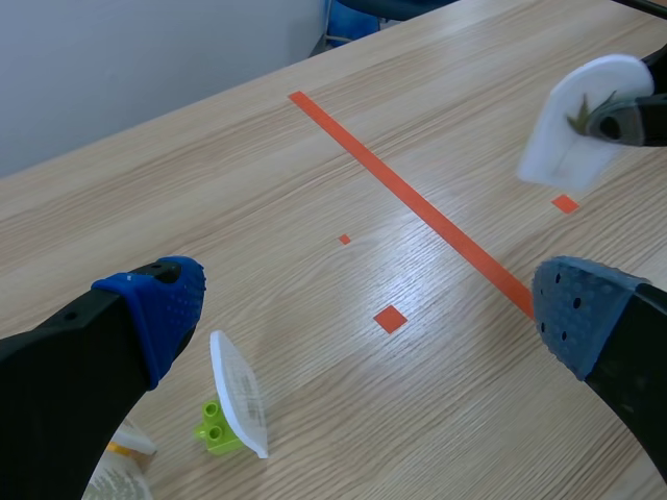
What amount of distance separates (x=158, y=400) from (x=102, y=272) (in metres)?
0.14

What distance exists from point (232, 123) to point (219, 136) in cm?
2.6

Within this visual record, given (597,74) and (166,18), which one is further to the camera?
(166,18)

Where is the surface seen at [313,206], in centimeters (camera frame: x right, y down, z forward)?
(-2.3, -4.9, 39.4)

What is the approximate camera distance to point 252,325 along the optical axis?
1.065 feet

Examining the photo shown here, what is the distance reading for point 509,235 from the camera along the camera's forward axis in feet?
1.20

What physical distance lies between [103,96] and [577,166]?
114.4 centimetres

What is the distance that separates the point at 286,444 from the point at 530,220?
0.28m

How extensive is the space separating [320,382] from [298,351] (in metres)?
0.03

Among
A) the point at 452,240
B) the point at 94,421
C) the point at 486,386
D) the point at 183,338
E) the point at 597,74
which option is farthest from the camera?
the point at 452,240

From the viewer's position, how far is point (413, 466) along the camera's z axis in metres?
0.26

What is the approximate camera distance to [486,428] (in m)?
0.27

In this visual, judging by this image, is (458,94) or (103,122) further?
(103,122)

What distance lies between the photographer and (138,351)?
91mm

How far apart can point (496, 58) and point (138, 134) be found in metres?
0.46

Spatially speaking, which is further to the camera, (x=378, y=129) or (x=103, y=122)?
(x=103, y=122)

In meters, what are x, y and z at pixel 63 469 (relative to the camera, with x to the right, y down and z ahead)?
(-0.046, 0.036, 0.069)

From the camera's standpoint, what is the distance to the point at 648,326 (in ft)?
0.25

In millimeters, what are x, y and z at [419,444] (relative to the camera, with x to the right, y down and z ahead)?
(54, 123, 269)

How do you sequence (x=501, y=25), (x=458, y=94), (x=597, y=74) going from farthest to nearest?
(x=501, y=25) > (x=458, y=94) > (x=597, y=74)

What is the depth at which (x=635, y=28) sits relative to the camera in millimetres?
560

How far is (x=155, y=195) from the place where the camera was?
41.3cm

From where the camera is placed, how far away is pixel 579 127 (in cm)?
23.5
